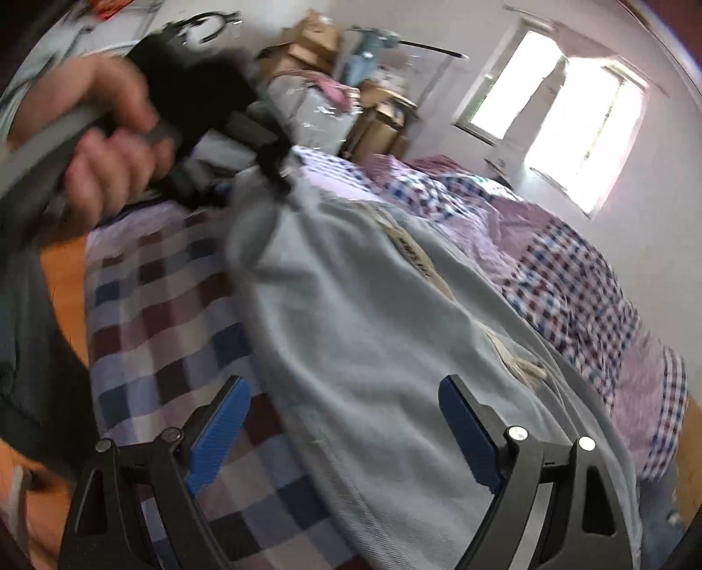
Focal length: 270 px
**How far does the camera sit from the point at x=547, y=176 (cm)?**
101.2

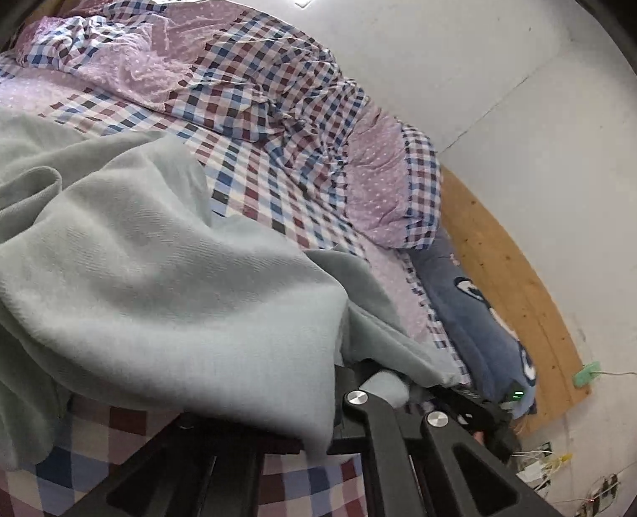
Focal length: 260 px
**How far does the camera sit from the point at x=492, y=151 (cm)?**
113.4

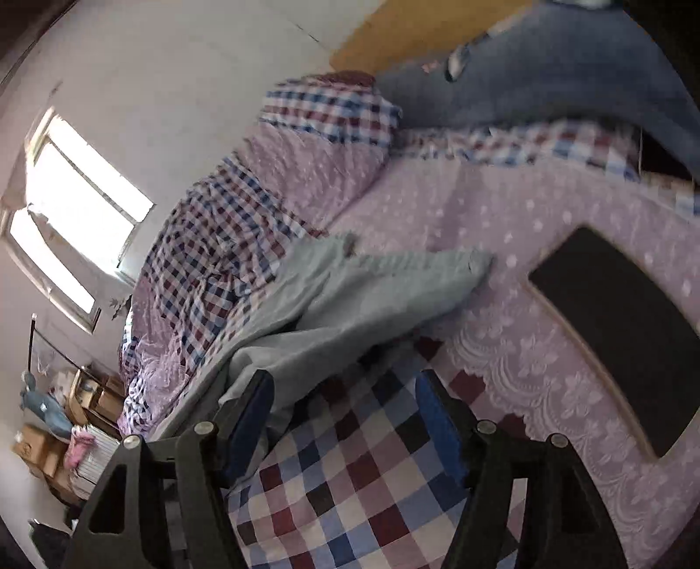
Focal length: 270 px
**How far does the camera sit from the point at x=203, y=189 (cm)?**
81.0

